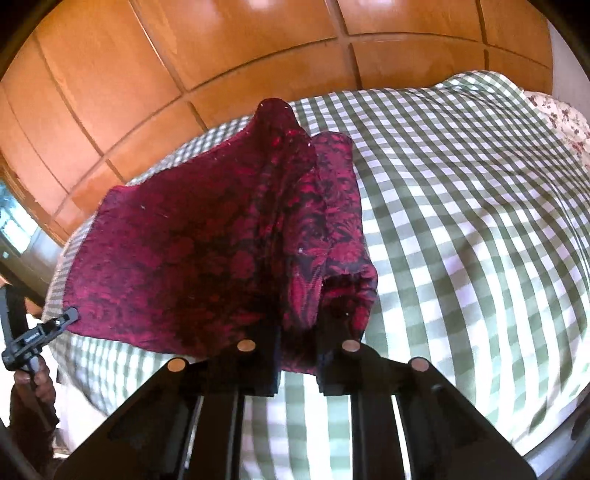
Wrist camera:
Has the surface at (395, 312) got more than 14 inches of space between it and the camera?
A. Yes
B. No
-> B.
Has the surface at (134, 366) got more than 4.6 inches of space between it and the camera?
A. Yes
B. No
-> A.
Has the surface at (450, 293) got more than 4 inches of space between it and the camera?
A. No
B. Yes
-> B.
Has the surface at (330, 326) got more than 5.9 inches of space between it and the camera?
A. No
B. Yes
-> A.
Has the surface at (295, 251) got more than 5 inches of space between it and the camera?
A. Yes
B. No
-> B.
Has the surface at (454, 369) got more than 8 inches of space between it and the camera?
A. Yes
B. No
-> B.
